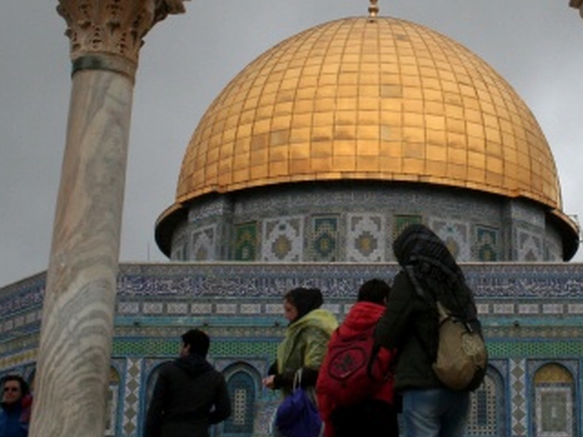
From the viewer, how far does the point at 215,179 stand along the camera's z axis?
27.0m

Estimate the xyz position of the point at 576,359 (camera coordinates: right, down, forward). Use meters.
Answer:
(4.95, 2.46, 21.75)

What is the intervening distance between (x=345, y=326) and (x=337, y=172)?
20.8 metres

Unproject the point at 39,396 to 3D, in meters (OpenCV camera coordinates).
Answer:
(-1.28, 0.90, 6.72)

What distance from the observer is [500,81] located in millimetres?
28822

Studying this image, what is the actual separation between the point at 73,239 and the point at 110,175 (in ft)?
1.33

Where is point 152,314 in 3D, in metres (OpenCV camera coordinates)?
(-2.46, 1.69, 23.07)

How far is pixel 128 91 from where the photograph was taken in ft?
23.9

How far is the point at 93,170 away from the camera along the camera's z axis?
6997 mm

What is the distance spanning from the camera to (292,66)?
27.9m

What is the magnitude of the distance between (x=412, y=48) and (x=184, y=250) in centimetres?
668

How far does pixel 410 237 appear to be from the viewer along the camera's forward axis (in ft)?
15.8

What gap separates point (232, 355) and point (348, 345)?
17838mm

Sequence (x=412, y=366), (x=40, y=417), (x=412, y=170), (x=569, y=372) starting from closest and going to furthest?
(x=412, y=366), (x=40, y=417), (x=569, y=372), (x=412, y=170)

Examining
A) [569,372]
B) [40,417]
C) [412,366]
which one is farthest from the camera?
[569,372]

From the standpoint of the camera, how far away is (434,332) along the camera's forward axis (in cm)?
467

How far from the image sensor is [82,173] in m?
6.99

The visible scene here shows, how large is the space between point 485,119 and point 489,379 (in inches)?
280

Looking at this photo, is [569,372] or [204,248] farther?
[204,248]

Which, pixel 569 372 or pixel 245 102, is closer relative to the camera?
pixel 569 372

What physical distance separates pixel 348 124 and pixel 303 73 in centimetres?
197

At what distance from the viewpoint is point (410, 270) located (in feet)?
15.4

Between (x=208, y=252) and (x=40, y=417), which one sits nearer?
(x=40, y=417)
